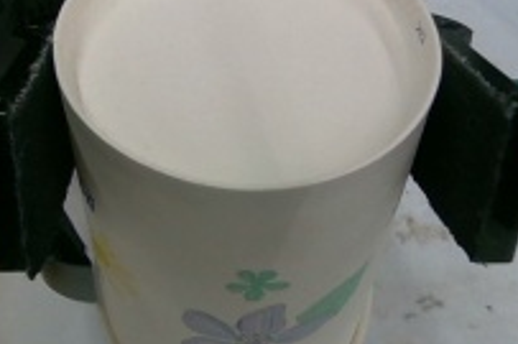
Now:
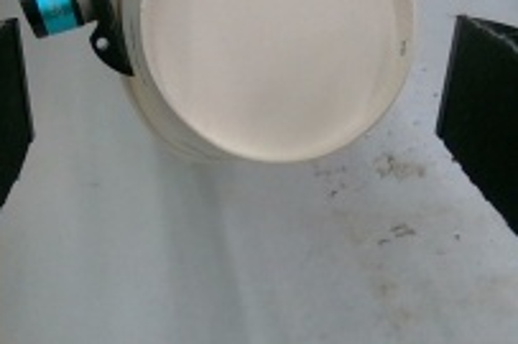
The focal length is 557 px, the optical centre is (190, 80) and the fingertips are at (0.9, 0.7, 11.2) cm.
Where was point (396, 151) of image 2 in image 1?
[416, 212]
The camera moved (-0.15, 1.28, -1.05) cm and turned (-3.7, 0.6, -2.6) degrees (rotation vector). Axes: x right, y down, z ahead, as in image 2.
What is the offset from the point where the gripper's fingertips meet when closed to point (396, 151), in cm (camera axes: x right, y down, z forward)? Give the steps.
In image 1: (416, 212)
Lens distortion: small
With the camera's turn undone = (416, 212) rotated by (3.7, -0.6, 2.6) degrees = (401, 184)
Disparity in y = 184 - 151 = 33 px
Pixels from centre = 184 - 80 = 104 px
Depth = (focal length * move down - pixels from centre * move ahead) / disparity = (557 * 1.28 - 104 * (-1.05)) / 33 = (712.96 - (-109.2)) / 33 = 822.16 / 33 = 24.9 cm
Right of the camera = (x - centre x) * depth / focal length = (396 - 190) * 24.9 / 557 = 9.2 cm
Down from the camera = (y - centre y) * depth / focal length = (151 - 80) * 24.9 / 557 = 3.2 cm
From the fingertips = (right, down, depth) - fingertips = (9.2, 3.2, 24.9) - (0.9, 0.7, 11.2) = (8.3, 2.5, 13.7) cm
Between the fingers? no
